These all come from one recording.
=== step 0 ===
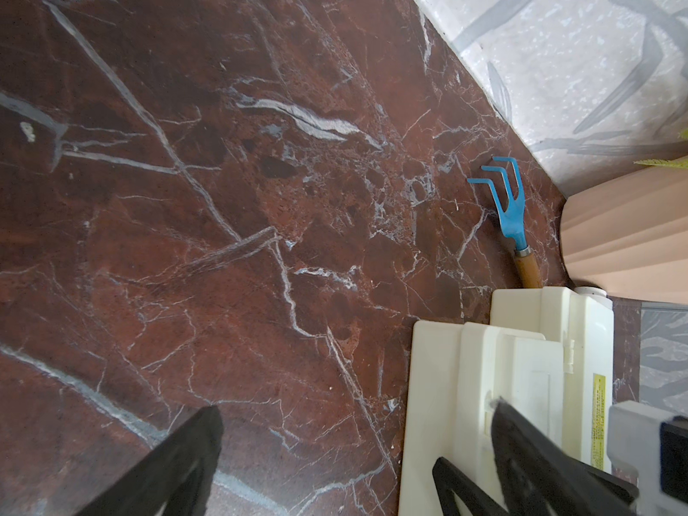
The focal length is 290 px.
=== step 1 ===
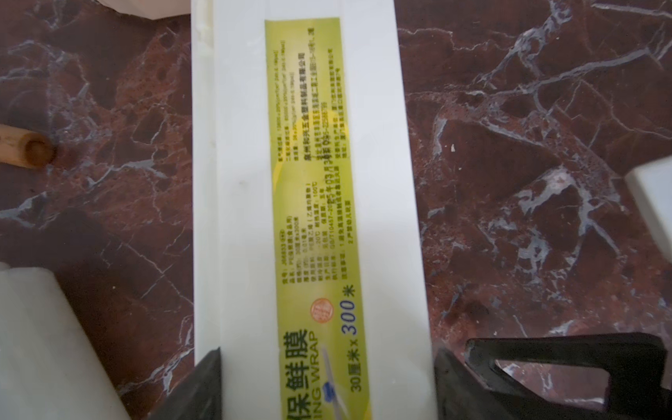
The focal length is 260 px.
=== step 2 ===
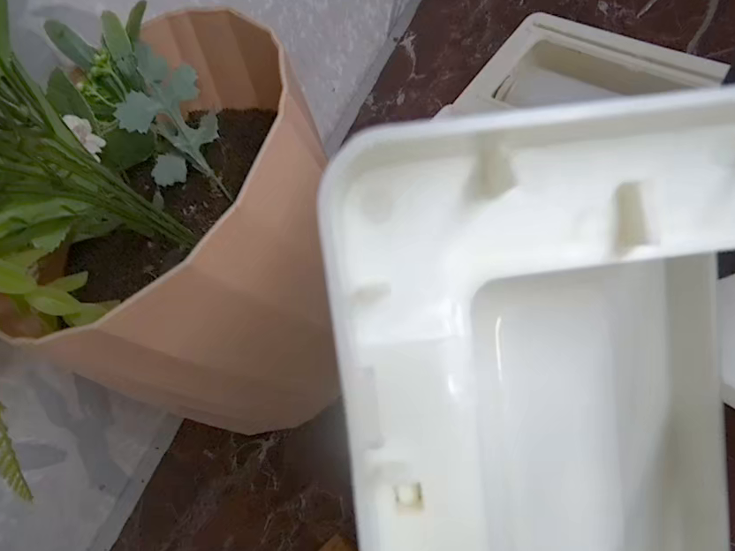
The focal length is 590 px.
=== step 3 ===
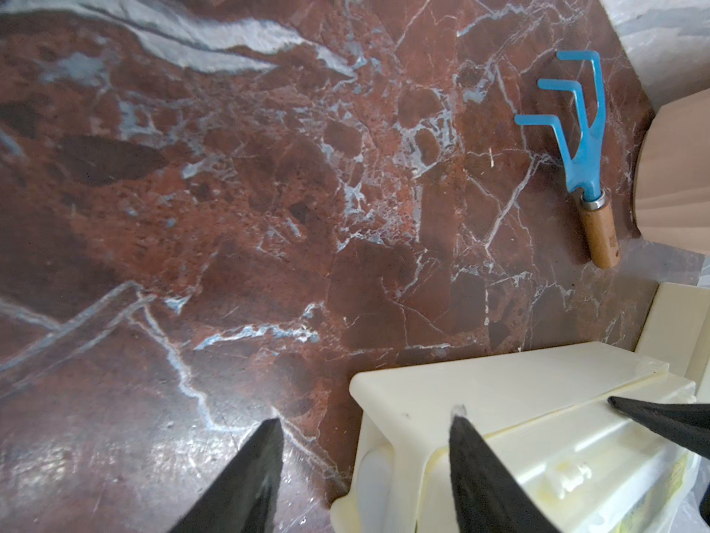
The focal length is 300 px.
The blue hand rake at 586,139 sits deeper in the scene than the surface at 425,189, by 45 millimetres.
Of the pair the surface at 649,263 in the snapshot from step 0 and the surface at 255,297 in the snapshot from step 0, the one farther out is the surface at 649,263 in the snapshot from step 0.
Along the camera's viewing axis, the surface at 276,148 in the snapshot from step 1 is 98 millimetres out.
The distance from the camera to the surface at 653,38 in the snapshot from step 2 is 468 millimetres.
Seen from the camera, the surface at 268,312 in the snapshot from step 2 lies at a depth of 295 millimetres.
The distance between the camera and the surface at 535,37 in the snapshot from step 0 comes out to 325 millimetres.
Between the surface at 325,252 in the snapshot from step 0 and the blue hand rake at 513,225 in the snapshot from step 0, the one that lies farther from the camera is the blue hand rake at 513,225 in the snapshot from step 0.
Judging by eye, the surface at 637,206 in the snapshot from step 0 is 359 millimetres from the camera.
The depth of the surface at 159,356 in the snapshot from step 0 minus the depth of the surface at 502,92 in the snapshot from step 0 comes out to -229 millimetres.
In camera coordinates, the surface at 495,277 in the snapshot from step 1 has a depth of 194 millimetres.
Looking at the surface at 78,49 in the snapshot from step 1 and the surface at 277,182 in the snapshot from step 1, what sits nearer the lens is the surface at 277,182 in the snapshot from step 1.
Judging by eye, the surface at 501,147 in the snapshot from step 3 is 204 millimetres from the camera.
